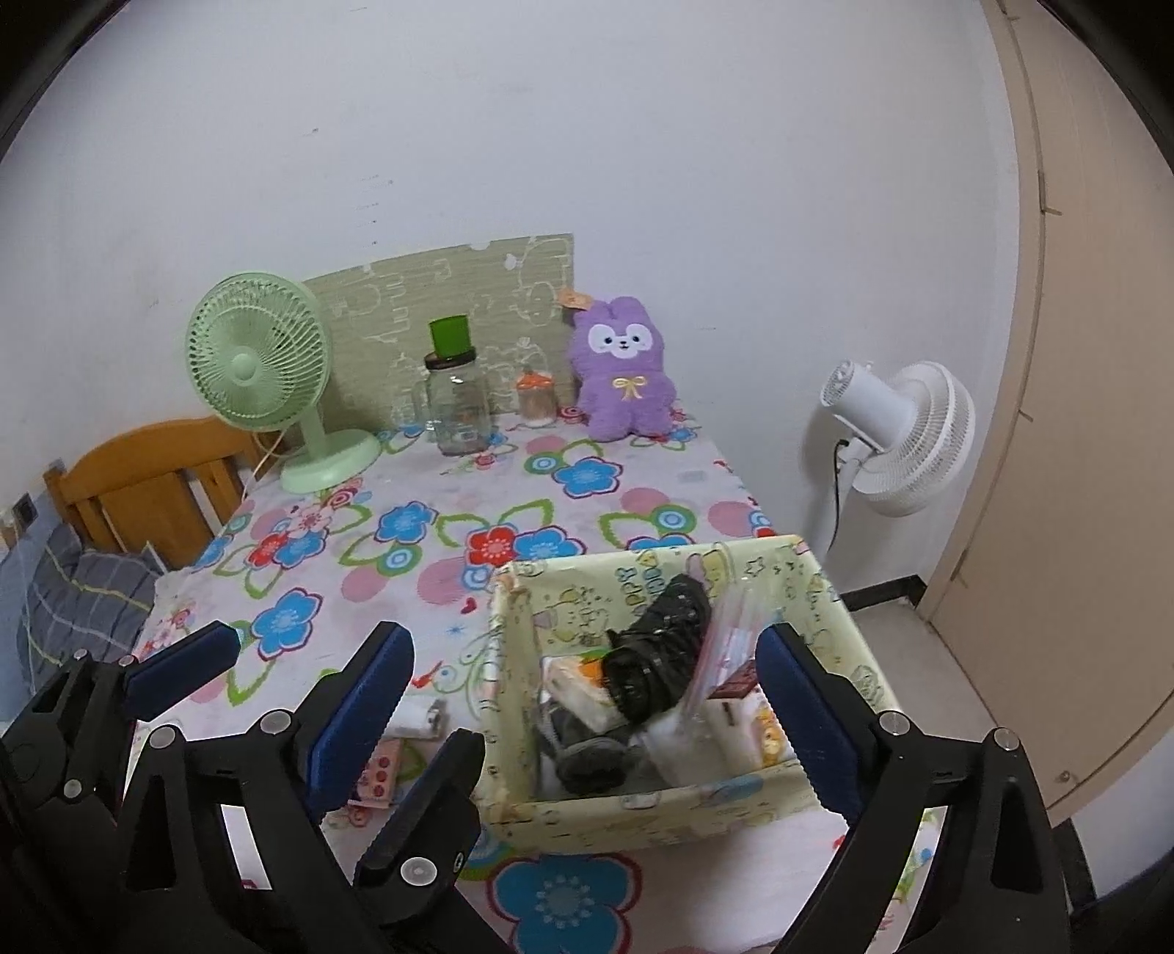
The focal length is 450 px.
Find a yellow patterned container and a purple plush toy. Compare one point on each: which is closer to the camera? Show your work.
Yellow patterned container: at (552, 607), depth ≈ 28.1 cm
Purple plush toy: at (617, 346), depth ≈ 59.6 cm
Depths: 28.1 < 59.6
Answer: yellow patterned container
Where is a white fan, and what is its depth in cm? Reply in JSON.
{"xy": [910, 422], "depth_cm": 58.7}
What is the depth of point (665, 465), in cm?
55.3
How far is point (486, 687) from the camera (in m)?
0.20
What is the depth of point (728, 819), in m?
0.17
